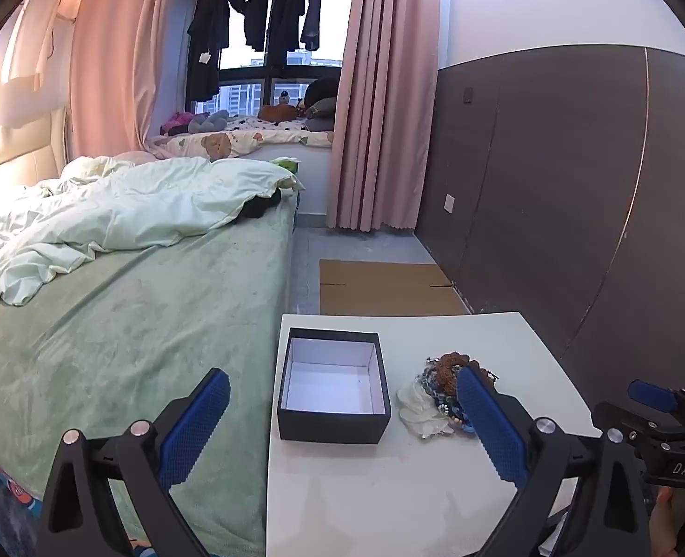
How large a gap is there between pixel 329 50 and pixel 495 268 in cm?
231.3

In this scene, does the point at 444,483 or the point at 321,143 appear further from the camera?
the point at 321,143

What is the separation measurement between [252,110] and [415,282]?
2.20m

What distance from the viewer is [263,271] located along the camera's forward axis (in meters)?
0.56

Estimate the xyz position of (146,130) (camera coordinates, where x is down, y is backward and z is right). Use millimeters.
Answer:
(-957, -1328, -1255)

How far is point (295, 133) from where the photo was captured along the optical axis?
1623 millimetres

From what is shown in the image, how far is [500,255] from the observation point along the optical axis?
1.04 metres

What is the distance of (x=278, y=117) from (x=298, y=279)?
1526 mm

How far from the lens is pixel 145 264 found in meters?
0.54

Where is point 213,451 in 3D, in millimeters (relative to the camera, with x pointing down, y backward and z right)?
(179, -237, -136)

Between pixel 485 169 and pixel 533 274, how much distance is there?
548 mm

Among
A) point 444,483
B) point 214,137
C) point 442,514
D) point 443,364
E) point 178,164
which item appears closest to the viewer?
point 442,514

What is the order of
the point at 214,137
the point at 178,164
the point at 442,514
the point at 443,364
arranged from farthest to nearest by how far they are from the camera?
the point at 214,137
the point at 178,164
the point at 443,364
the point at 442,514

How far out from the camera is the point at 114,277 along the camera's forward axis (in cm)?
46.8

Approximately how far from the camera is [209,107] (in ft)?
7.18

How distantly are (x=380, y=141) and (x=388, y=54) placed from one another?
558 millimetres

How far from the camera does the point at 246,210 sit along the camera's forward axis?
2.605ft

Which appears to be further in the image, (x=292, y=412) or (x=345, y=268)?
(x=345, y=268)

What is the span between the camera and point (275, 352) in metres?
0.40

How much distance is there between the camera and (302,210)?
1.88 meters

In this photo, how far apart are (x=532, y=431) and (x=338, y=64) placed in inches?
110.97

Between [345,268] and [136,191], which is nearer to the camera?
[136,191]

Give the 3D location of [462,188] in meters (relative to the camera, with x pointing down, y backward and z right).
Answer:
(-0.463, -1.327, 0.614)
